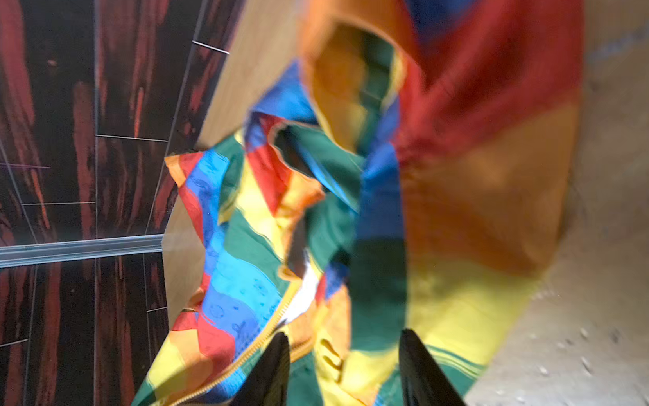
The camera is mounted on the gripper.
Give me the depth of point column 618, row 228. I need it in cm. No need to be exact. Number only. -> 9
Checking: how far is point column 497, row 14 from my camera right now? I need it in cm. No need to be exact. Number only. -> 11
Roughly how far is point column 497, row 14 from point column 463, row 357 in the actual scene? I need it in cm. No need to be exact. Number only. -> 15
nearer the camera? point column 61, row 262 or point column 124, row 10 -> point column 124, row 10
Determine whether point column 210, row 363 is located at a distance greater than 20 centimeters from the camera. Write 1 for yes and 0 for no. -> 1
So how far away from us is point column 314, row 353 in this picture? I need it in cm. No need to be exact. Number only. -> 21
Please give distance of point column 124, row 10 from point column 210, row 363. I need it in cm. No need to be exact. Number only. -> 44
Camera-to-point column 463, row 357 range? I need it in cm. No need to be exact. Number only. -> 12
